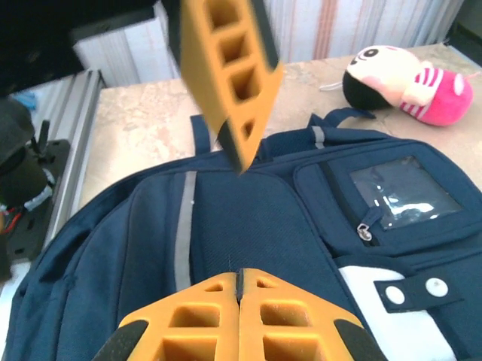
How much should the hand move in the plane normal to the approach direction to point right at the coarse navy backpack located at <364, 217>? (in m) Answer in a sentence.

The sideways and vertical offset from the gripper's axis to the coarse navy backpack located at <364, 217> is 0.121 m to the right and 0.094 m down.

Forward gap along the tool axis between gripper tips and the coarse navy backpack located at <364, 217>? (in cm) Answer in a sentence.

In the pointing direction, the distance still to close between the jaws and the coarse navy backpack located at <364, 217> is 17.7 cm.

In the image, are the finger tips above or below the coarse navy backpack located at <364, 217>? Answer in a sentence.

In the image, the finger tips are below the coarse navy backpack located at <364, 217>.

